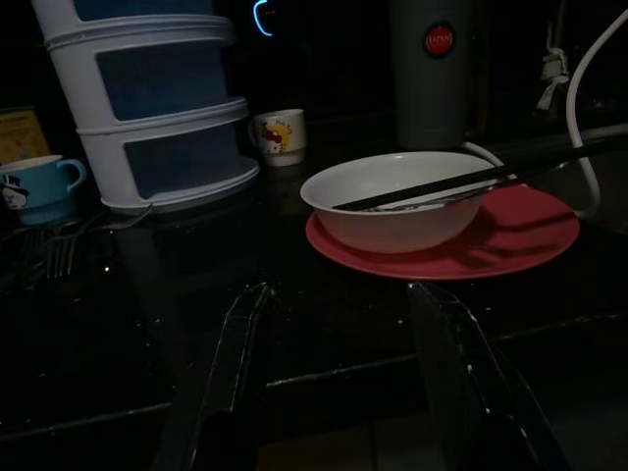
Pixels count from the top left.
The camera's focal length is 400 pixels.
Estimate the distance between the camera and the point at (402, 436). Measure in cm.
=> 27.8 centimeters
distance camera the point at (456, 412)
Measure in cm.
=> 7.5 centimeters
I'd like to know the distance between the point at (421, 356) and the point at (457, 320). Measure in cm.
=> 2.1 centimeters
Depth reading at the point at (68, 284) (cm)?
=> 36.4 centimeters
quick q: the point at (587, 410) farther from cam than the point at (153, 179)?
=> nope
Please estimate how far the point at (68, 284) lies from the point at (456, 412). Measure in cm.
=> 38.6 centimeters
